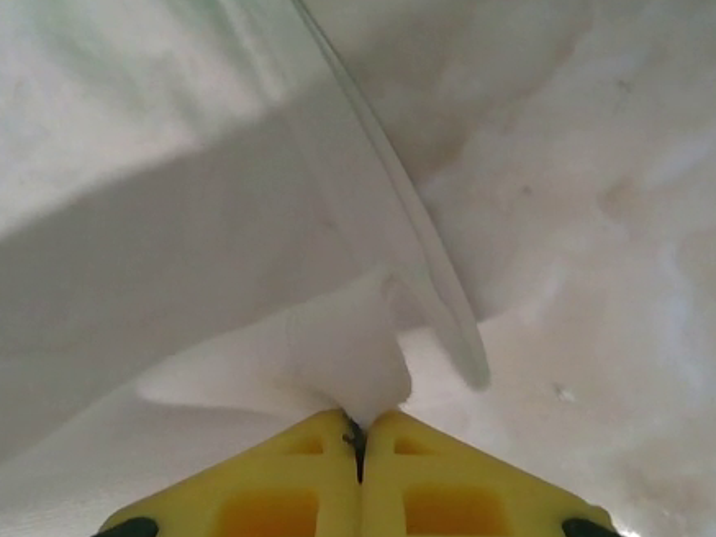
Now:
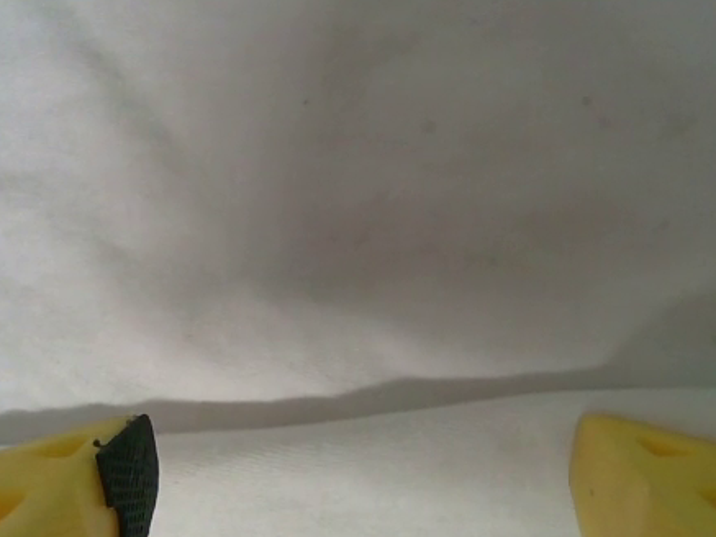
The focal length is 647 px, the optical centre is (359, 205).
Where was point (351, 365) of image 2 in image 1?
[90, 363]
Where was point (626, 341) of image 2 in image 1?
[198, 310]
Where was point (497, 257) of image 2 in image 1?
[138, 288]
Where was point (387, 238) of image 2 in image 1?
[91, 293]
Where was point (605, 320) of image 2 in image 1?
[187, 303]
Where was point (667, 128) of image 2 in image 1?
[187, 212]
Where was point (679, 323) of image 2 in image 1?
[215, 295]
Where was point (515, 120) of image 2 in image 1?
[130, 224]
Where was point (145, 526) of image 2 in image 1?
on the gripper
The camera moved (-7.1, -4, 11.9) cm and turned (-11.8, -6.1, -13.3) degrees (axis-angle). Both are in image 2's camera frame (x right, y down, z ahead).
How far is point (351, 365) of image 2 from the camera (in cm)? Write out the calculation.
Match in image 1: (90, 363)
Lens distortion: small
With the camera's turn undone = (90, 363) rotated by (11.8, 6.1, 13.3) degrees = (159, 170)
Parallax in y = 170 - 365 = -195 px
Pixels from centre = 170 - 205 = -35 px
Depth = (focal length * move down - pixels from centre * move ahead) / parallax = (647 * (-4) - (-35) * 11.9) / (-195) = (-2588 - (-416.5)) / (-195) = -2171.5 / (-195) = 11.1 cm
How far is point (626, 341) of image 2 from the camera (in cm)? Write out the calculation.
Match in image 1: (198, 310)
Lens distortion: small
With the camera's turn undone = (198, 310) rotated by (11.8, 6.1, 13.3) degrees = (266, 145)
Parallax in x = 266 - 626 = -360 px
Pixels from centre = 266 - 359 = -93 px
Depth = (focal length * move right - pixels from centre * move ahead) / parallax = (647 * (-7.1) - (-93) * 11.9) / (-360) = (-4593.7 - (-1106.7)) / (-360) = -3487 / (-360) = 9.7 cm
